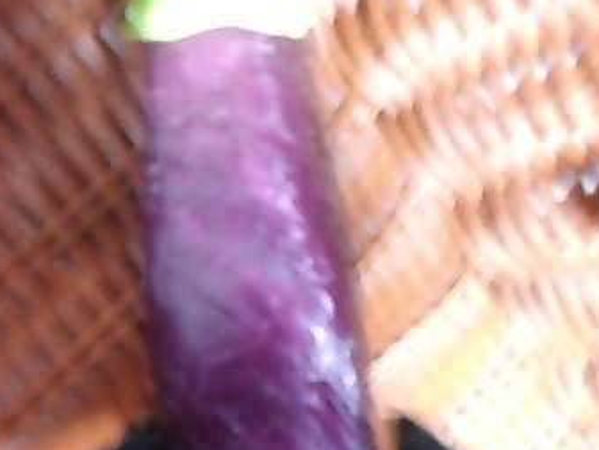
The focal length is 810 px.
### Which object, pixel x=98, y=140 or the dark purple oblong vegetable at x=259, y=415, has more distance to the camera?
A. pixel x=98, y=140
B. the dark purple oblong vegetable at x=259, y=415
A

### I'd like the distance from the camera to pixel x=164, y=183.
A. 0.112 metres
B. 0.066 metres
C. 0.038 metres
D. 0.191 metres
A

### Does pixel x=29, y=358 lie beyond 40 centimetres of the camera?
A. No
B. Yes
A

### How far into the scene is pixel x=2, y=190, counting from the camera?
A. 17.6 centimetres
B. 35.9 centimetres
A

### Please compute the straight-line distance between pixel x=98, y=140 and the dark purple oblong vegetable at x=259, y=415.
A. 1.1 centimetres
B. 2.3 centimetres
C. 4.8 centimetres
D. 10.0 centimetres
D

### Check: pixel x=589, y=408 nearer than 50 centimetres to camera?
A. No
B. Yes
B

